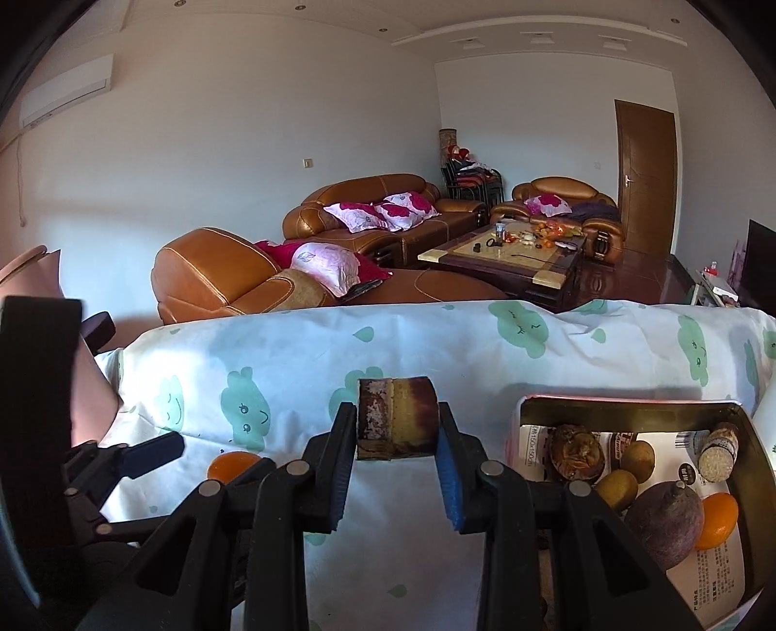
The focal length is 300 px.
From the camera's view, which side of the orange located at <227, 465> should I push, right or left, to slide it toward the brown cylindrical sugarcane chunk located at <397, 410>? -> left
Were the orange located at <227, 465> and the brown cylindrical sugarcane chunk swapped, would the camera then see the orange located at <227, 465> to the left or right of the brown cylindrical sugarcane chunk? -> right
